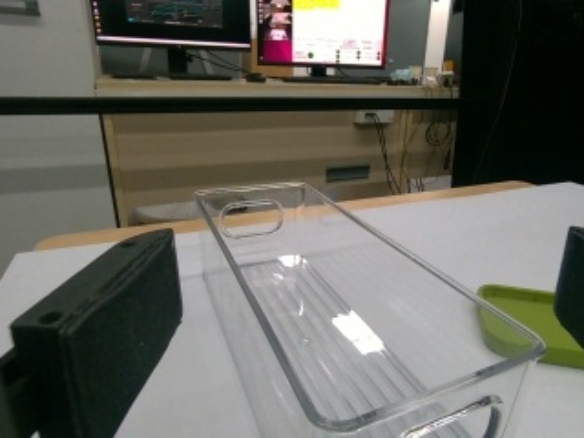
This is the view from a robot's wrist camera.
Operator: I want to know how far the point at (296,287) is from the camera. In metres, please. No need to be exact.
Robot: 0.33
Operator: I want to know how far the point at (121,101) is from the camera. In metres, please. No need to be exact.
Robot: 1.04
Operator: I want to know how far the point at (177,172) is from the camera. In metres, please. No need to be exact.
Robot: 1.49
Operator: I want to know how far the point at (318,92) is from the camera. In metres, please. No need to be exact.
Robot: 1.54
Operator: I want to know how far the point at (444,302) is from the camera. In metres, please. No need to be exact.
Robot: 0.19
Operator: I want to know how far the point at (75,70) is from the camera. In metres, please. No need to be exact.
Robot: 1.24
